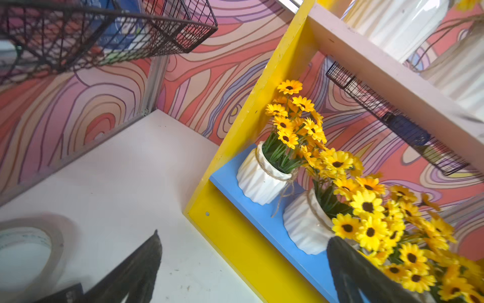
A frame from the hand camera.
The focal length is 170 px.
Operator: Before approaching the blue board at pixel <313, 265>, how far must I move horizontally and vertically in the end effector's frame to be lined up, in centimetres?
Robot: 12.3 cm right, then 21.5 cm down
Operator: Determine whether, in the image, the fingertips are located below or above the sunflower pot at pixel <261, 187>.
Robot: below
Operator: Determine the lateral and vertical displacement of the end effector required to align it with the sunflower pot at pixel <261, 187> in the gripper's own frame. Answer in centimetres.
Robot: 3.2 cm right, then 9.8 cm down
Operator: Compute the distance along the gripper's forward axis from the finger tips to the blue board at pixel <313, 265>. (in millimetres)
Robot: 115 mm
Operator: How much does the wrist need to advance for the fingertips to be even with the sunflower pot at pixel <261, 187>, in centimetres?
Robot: 16.8 cm
